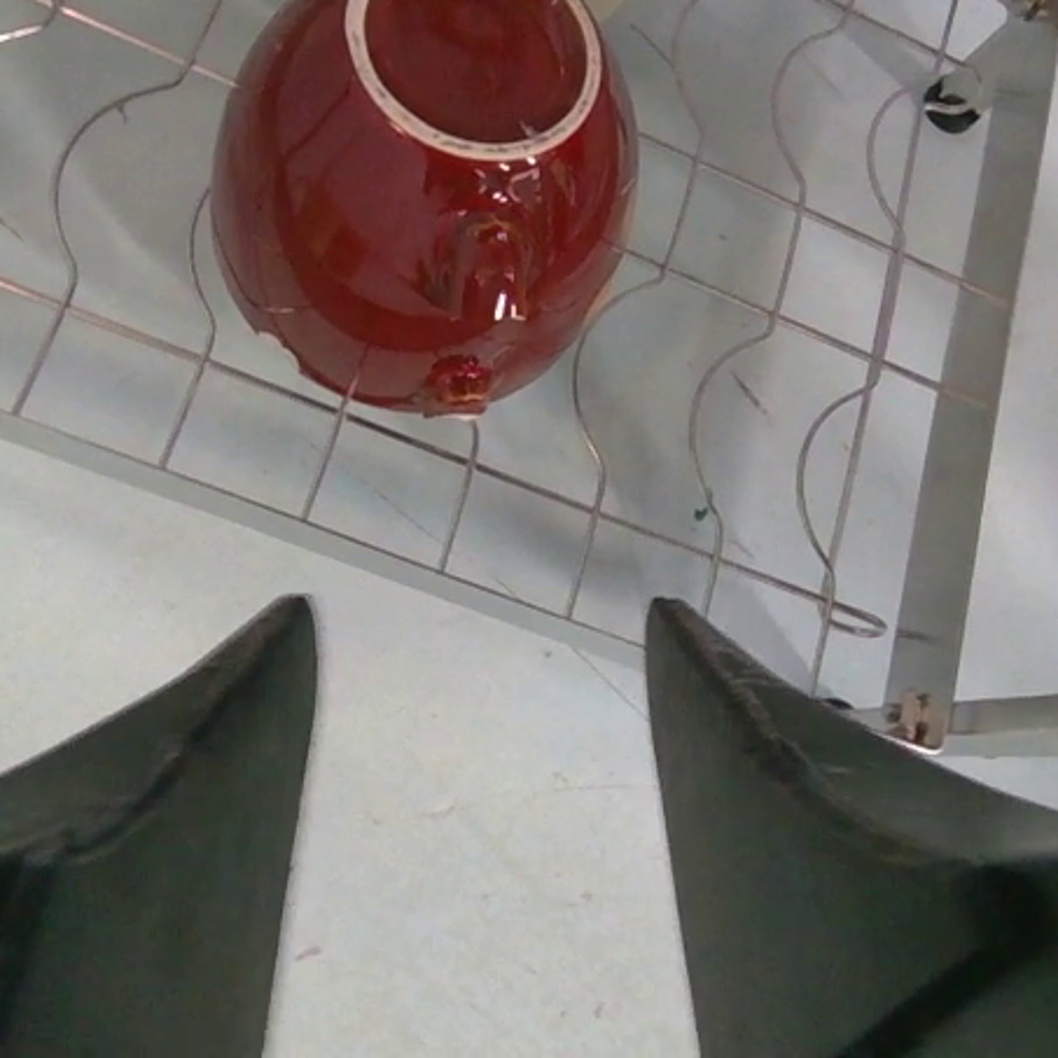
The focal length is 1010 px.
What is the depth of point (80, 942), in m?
0.065
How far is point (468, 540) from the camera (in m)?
0.322
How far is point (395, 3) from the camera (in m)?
0.210
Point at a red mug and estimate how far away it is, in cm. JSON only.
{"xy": [426, 134], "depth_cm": 20.5}
